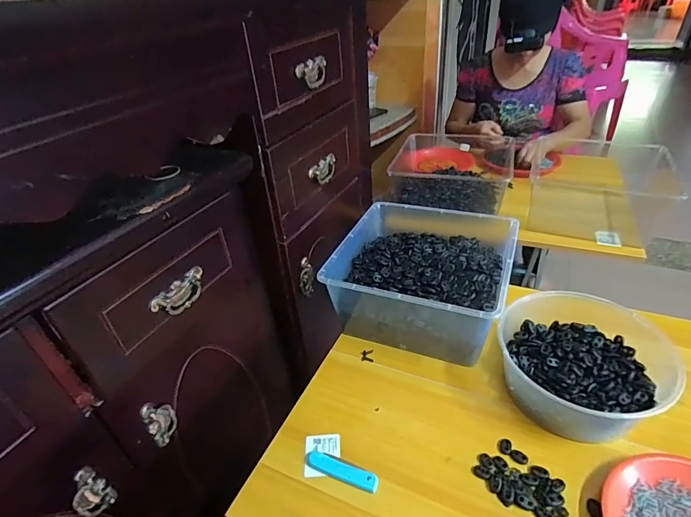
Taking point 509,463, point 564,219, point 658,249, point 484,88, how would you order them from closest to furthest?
point 509,463 < point 564,219 < point 484,88 < point 658,249

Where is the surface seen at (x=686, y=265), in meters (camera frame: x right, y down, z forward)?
(1.456, 0.032, 1.697)

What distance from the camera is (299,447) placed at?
22.64 inches

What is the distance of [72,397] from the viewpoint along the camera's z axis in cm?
46.5

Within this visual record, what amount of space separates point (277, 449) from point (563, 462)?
0.39m

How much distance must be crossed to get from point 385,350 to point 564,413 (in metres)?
0.29

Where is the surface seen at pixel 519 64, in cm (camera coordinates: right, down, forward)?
(60.4, -67.4, 137.8)

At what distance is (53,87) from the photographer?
0.35 meters

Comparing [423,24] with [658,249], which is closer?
[423,24]

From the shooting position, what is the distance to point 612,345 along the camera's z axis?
2.049 ft

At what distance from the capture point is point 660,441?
59.4cm

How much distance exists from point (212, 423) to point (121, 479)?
19.4 cm

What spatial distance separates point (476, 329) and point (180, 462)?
21.44 inches

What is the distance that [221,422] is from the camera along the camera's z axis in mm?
751

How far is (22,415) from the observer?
0.40 metres

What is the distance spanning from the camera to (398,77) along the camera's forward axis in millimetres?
1924

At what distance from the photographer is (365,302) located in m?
0.72

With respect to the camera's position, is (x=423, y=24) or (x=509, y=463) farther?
(x=423, y=24)

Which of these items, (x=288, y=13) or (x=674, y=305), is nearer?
(x=288, y=13)

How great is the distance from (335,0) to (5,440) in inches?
29.95

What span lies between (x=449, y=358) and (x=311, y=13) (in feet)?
1.99

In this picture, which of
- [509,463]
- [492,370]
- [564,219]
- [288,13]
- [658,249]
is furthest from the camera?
[658,249]

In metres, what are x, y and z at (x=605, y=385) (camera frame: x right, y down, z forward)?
(0.369, 0.180, 0.565)
